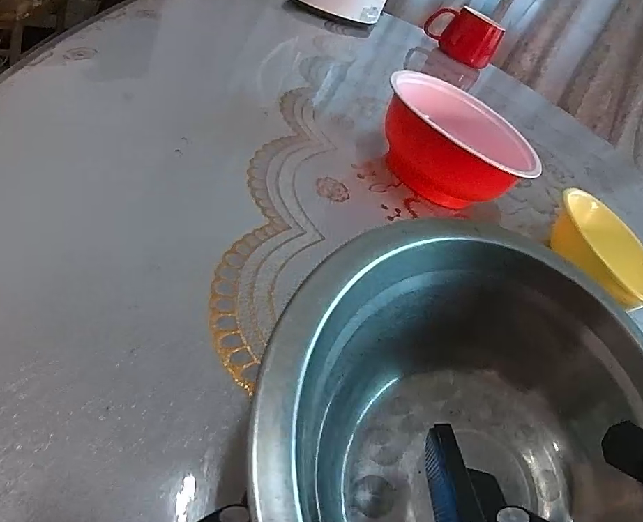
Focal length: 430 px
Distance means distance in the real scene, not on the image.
Between pixel (284, 143) and pixel (610, 337), the distance is 20.3 centimeters.
Looking through the camera, pixel (145, 454) is about 11.4 centimeters away.
The camera depth at pixel (597, 111) is 147.0 centimeters.
Between pixel (284, 143) and pixel (199, 6), the one closer to the camera is pixel (284, 143).
Pixel (610, 337) appears at a camera distance of 14.7 centimeters.
From where the picture was taken, pixel (232, 477) is about 11.8 centimeters away.
